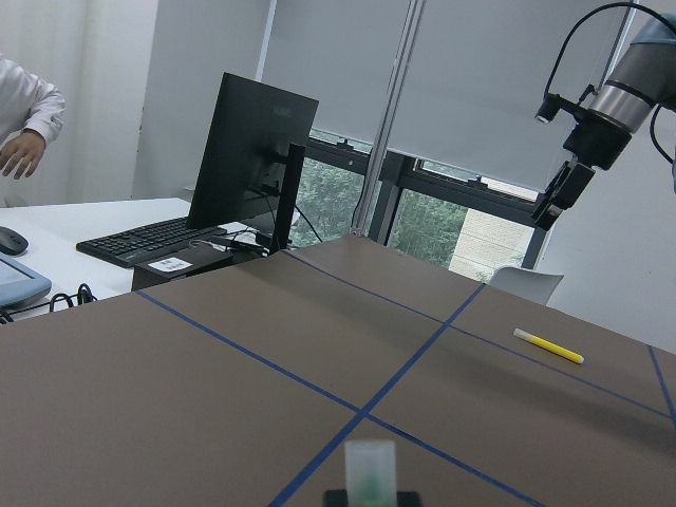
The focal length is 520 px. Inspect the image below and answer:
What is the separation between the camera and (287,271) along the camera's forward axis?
100.6cm

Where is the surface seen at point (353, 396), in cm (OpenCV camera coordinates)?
(-2.7, 17.8, 63.9)

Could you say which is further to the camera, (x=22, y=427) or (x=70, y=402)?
(x=70, y=402)

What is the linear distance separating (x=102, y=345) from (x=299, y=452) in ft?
0.94

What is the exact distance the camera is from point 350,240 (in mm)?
1337

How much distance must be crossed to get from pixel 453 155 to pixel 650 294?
774 mm

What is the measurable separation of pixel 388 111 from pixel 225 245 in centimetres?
53.8

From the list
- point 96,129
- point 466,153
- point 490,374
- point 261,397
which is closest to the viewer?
point 261,397

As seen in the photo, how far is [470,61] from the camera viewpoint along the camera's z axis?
167.8 cm

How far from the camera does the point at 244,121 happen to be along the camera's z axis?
3.458 feet

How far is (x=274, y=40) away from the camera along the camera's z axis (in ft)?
6.59

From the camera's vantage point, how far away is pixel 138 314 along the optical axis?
2.329 ft

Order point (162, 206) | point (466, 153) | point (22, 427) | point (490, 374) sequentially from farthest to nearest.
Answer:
1. point (466, 153)
2. point (162, 206)
3. point (490, 374)
4. point (22, 427)

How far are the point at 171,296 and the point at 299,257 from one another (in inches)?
13.89

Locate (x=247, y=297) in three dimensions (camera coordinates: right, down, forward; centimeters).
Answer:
(-21.1, 7.2, 85.3)

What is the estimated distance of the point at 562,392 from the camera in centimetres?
78.2

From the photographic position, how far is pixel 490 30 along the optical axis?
1.64 metres

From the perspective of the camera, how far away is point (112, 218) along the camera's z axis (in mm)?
1387

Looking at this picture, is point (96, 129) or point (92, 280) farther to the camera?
point (96, 129)

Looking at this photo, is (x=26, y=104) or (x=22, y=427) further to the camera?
(x=26, y=104)

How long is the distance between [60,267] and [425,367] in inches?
30.16

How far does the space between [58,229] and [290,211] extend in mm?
553

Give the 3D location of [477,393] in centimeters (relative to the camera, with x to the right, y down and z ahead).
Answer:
(14.6, 19.7, 72.2)
